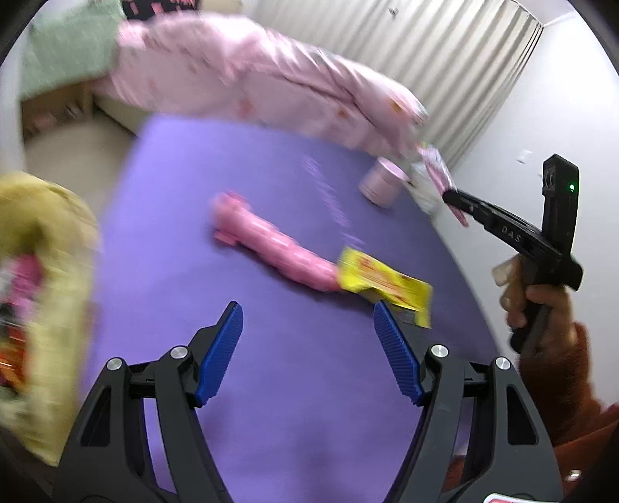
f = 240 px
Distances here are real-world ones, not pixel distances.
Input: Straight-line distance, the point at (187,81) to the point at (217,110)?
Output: 216 mm.
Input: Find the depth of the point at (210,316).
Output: 174 mm.
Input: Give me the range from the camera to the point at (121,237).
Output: 176 mm.
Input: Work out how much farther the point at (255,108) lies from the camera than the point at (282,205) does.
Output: 354 mm.
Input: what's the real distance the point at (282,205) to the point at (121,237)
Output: 194 mm.
